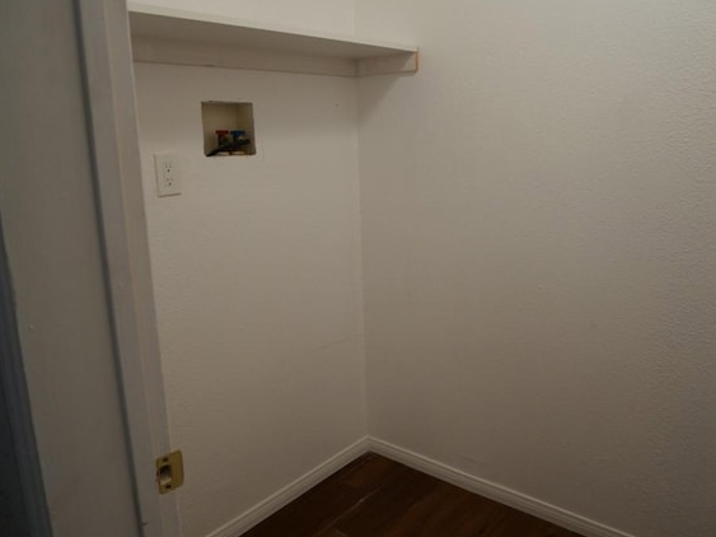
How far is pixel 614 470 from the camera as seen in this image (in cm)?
197

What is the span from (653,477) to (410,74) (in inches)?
66.8

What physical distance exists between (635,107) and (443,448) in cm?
155

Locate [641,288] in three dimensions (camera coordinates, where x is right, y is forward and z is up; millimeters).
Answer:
(919, 1810, -64)

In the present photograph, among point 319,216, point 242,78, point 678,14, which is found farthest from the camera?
point 319,216

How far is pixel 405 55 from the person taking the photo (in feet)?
7.14

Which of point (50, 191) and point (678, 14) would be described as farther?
point (678, 14)

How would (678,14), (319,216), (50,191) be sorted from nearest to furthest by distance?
(50,191)
(678,14)
(319,216)

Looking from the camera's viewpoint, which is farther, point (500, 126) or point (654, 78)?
point (500, 126)

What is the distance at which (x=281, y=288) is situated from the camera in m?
2.20

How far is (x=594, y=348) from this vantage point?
6.37 ft

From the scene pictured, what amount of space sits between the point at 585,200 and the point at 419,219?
0.67 meters

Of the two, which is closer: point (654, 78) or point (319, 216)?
point (654, 78)

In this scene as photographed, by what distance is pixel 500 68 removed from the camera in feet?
6.46

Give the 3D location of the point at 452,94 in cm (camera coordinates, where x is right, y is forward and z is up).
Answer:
(36, 210, 66)

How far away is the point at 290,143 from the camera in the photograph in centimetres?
216

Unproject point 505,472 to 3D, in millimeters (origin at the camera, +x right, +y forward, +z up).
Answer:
(595, 2267, -822)

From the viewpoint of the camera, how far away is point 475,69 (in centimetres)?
203

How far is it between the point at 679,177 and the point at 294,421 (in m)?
1.67

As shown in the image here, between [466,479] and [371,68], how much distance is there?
1.76 meters

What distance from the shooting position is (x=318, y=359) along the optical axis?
2405 mm

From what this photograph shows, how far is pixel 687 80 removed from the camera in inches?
63.8

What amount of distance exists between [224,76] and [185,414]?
1.16m
